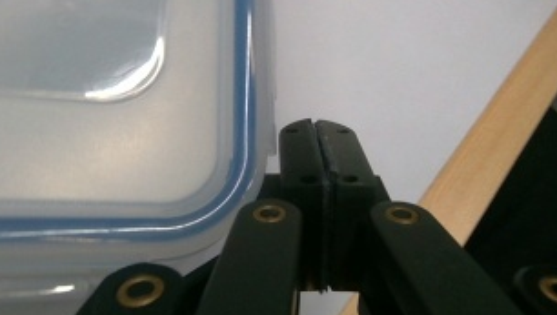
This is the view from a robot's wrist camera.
### Checking: how far is pixel (55, 244) from my camera right now? Answer in a sentence.
Pixel (55, 244) has a depth from the camera of 112mm.

### Tell me how far it is between the container near (64, 110) and pixel (77, 141). Answer in a sentence.
Measured in 3D, the distance from the container near (64, 110) to pixel (77, 141) is 13mm.

### For this image, determine the depth of pixel (275, 261). Answer in a sentence.
The distance between the lens and pixel (275, 261) is 65mm.

